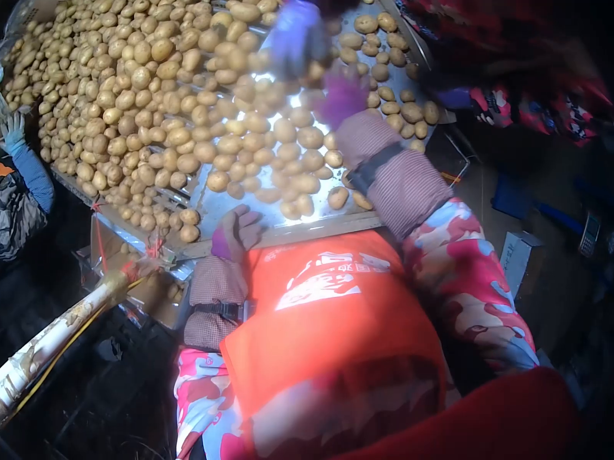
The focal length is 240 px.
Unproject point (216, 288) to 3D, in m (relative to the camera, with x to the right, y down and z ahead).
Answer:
(-0.158, 0.104, 0.386)

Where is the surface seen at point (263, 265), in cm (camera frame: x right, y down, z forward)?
(-9.2, 7.6, 50.1)

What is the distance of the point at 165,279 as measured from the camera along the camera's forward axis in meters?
0.699

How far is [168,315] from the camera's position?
2.272 ft

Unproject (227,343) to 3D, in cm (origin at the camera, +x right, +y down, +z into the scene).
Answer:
(-7.7, 11.6, 21.0)

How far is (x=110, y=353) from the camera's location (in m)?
1.508

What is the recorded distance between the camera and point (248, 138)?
17.76 inches

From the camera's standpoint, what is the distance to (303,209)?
0.504 meters

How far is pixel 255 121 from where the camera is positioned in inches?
17.64

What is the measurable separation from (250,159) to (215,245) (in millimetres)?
195

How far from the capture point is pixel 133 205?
49.2 centimetres

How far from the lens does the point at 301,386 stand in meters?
0.133

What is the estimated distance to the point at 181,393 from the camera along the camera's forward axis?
261mm

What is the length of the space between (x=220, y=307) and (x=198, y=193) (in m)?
0.283
